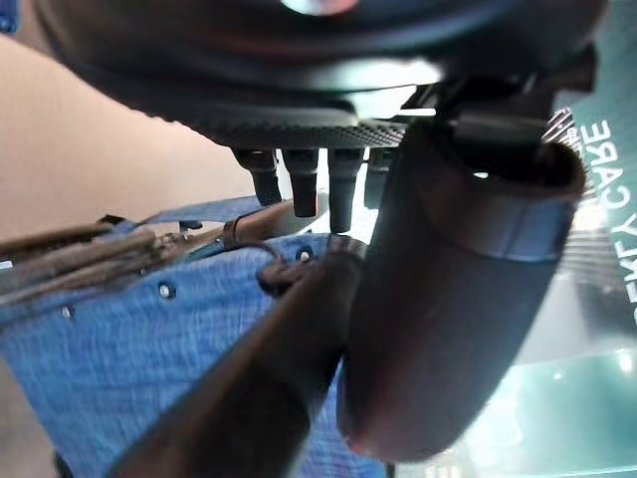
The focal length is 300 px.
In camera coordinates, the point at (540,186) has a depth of 5.5 cm.
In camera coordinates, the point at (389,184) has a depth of 6.8 cm.
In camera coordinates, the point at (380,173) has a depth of 13.0 cm.
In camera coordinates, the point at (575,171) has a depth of 5.4 cm.
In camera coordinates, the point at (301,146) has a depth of 10.0 cm.
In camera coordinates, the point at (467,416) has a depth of 8.1 cm.
